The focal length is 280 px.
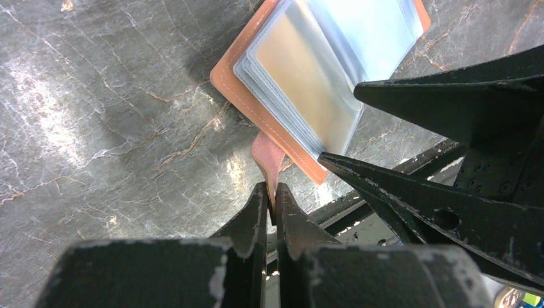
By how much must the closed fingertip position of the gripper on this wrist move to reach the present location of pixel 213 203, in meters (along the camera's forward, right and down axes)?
(0.025, -0.038, 0.012)

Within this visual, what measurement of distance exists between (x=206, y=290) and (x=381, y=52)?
0.21 meters

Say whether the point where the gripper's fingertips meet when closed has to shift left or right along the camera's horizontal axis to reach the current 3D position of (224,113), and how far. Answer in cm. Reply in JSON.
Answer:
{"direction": "left", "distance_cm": 2.8}

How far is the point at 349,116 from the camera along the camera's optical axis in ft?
0.65

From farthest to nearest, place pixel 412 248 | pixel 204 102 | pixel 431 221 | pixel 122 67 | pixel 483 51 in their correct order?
1. pixel 483 51
2. pixel 204 102
3. pixel 122 67
4. pixel 431 221
5. pixel 412 248

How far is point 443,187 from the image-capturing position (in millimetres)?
114

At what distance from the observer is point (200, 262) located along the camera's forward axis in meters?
0.03

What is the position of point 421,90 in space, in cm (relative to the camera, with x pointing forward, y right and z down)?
(14.3, 7.5, -3.4)

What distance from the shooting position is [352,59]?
192 mm

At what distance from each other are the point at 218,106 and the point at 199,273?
0.14m

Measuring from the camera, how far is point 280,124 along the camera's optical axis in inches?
6.37

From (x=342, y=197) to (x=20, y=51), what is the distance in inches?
8.56

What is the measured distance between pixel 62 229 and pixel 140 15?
0.11m

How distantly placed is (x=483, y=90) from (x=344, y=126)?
0.277 feet

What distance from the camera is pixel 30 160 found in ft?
0.40

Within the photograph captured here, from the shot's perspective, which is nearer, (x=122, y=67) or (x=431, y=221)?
(x=431, y=221)

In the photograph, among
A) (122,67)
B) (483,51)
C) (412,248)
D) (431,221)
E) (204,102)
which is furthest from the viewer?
(483,51)

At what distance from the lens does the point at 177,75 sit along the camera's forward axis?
5.61 inches

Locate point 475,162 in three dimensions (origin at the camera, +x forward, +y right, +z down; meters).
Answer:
(0.158, 0.114, 0.004)

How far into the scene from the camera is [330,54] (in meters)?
0.18

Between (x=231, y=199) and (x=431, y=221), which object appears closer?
(x=431, y=221)

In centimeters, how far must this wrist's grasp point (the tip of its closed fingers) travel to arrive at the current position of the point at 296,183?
5.7

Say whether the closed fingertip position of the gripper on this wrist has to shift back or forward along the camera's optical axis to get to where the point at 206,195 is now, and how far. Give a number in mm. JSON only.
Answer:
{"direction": "forward", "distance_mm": 21}

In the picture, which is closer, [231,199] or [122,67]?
[122,67]

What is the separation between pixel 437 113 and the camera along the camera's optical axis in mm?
154

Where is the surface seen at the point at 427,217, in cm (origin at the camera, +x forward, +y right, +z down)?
(11.0, 6.0, 2.5)

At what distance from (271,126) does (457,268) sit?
132 millimetres
